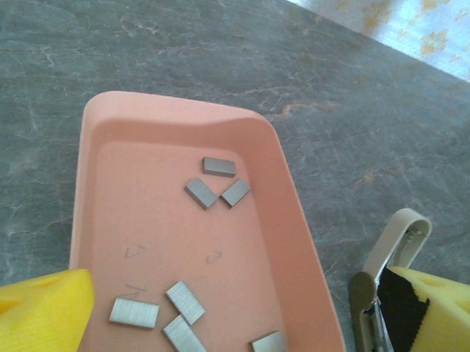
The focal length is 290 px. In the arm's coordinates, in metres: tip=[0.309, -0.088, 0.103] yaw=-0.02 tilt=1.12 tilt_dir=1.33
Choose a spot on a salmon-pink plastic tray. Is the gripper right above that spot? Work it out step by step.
Salmon-pink plastic tray: pixel (245, 258)
Where the gripper would land: (172, 323)
Offset right in the picture ~ 0.047 m
Offset up in the picture ~ 0.044 m
Picture right, in the arm's axes = (cos(yaw), sin(yaw)) = (cos(-0.02), sin(-0.02)) = (1.000, -0.020)
Picture up, in the arm's axes = (-sin(yaw), cos(yaw)) = (0.020, 1.000)
Move = offset right * picture right + offset up * picture up = 0.047 * (1.000, -0.020) + 0.044 * (0.020, 1.000) = (0.048, 0.043) m
Target = tip + move = (0.309, -0.088) + (0.048, 0.043) = (0.357, -0.045) m
Length of the move = sqrt(0.048**2 + 0.043**2) = 0.064 m
Lined up (within 0.02 m)? 0.064 >= 0.02, so no
